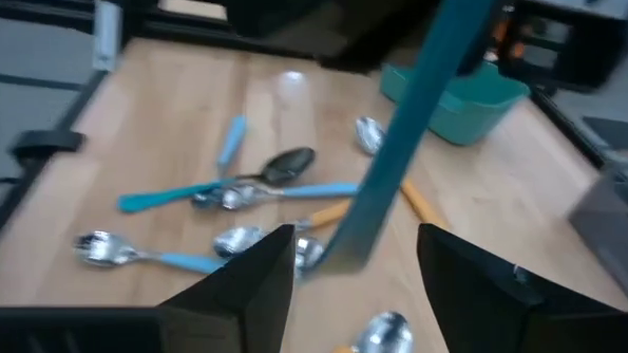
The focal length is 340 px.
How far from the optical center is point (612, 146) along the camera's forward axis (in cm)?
238.9

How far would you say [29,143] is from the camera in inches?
13.61

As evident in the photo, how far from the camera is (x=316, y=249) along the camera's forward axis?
0.313 metres

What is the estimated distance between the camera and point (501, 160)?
0.487 meters

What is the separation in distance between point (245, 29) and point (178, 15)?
58.4 centimetres

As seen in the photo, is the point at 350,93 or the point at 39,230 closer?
the point at 39,230

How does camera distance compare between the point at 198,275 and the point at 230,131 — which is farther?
the point at 230,131

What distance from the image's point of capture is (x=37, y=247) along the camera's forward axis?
27.9cm

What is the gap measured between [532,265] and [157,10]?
26.01 inches

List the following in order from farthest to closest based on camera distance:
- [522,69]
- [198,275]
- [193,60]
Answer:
[193,60], [198,275], [522,69]

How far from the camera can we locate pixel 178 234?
0.311m

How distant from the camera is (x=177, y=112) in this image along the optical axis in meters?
0.433

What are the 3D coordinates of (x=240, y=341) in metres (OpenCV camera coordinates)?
(-0.012, 0.028, 0.058)

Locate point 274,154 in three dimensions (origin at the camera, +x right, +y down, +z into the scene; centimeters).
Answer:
(-4.6, -2.6, 40.8)

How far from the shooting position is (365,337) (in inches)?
10.21

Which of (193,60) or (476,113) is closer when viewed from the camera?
(476,113)

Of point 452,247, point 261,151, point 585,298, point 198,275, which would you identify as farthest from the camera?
point 261,151

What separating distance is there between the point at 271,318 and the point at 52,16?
63.6 cm

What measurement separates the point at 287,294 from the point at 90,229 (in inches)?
10.91

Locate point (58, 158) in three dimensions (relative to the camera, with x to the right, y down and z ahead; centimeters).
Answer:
(-25.8, -1.9, 34.9)

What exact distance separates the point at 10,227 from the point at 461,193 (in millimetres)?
455

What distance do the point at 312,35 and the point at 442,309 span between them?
0.075m

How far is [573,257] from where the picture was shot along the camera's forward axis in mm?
376
